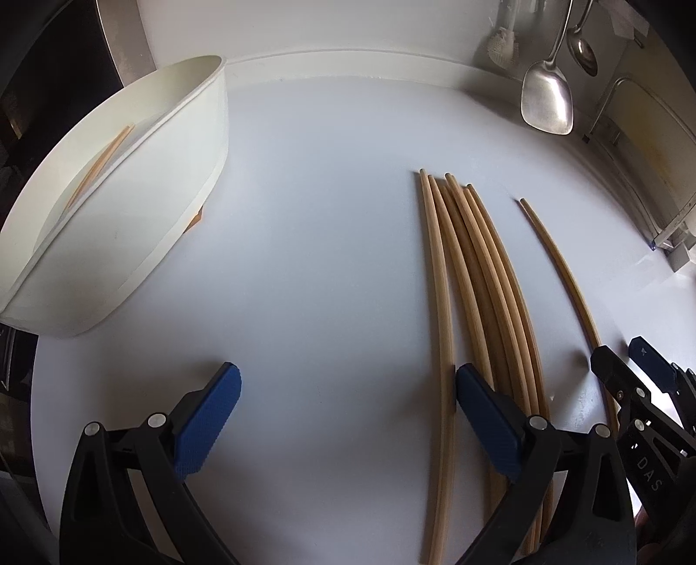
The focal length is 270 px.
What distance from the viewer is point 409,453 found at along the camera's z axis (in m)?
0.098

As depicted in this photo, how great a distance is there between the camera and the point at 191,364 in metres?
0.113

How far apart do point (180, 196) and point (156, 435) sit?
0.384 feet

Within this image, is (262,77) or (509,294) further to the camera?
(262,77)

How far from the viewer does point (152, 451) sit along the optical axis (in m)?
0.049

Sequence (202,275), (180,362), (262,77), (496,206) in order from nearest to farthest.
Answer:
(180,362)
(202,275)
(496,206)
(262,77)

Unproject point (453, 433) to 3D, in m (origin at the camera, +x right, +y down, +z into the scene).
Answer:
(0.047, 0.064, 0.101)

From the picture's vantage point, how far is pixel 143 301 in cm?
12.7

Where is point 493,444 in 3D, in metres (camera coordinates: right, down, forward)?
(0.049, 0.052, 0.069)

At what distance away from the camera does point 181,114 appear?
3.40 inches

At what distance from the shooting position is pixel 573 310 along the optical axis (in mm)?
126

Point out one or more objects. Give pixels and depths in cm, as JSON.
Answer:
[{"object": "white oval container", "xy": [130, 195], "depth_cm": 8.2}, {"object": "single chopstick", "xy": [561, 270], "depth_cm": 13.8}, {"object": "white counter", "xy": [313, 260], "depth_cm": 13.9}]

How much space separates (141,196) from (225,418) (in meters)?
0.104

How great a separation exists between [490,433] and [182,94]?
357mm

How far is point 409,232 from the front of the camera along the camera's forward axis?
5.79 inches

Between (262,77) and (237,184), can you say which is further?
(262,77)

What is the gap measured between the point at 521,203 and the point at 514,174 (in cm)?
3.6

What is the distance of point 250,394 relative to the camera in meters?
0.109
